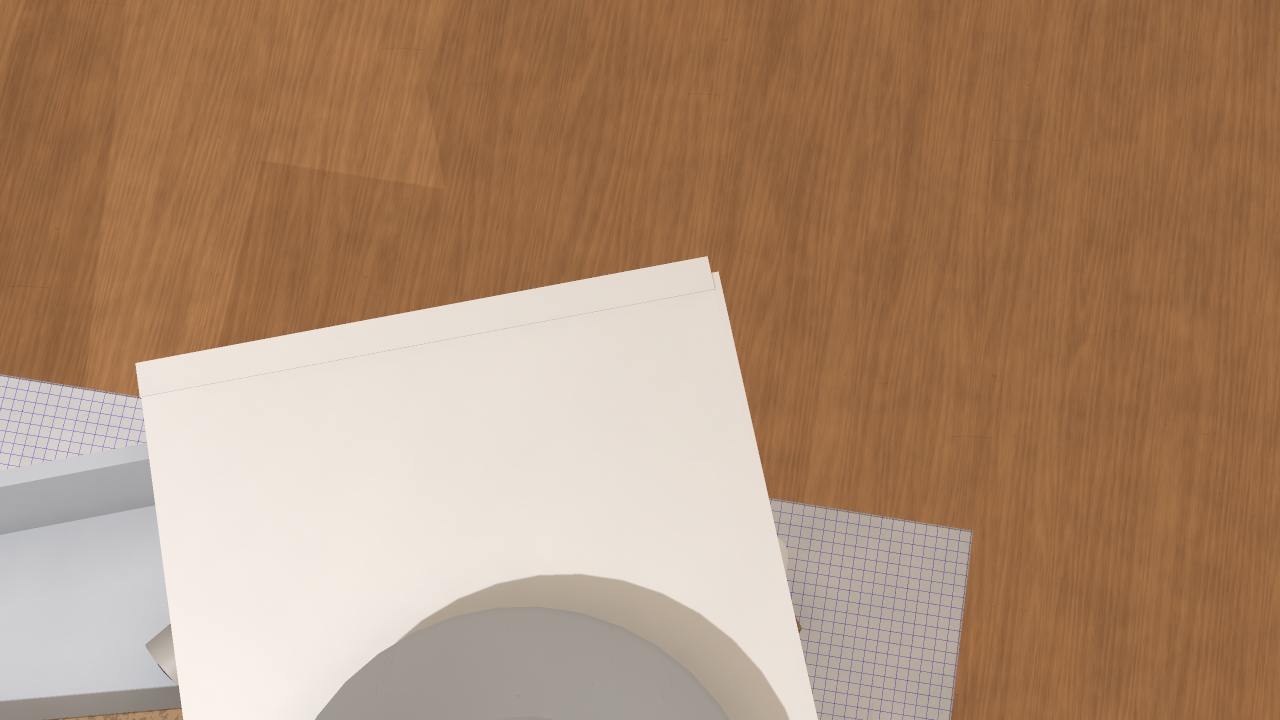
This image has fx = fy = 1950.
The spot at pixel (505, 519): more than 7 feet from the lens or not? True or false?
false
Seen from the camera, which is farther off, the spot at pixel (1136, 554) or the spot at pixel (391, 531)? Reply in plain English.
For the spot at pixel (1136, 554) versus the spot at pixel (391, 531), the deeper object is the spot at pixel (1136, 554).
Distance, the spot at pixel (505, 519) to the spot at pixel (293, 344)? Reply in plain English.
As the crow flies, the spot at pixel (505, 519) to the spot at pixel (293, 344) is 0.4 feet.
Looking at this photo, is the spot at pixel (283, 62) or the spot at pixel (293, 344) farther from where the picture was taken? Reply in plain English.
Of the spot at pixel (283, 62) and the spot at pixel (293, 344), the more distant from the viewpoint is the spot at pixel (283, 62).
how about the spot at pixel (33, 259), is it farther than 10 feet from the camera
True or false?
false
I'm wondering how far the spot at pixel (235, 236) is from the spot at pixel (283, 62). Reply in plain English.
Straight-line distance, the spot at pixel (283, 62) to the spot at pixel (235, 236): 0.7 feet.
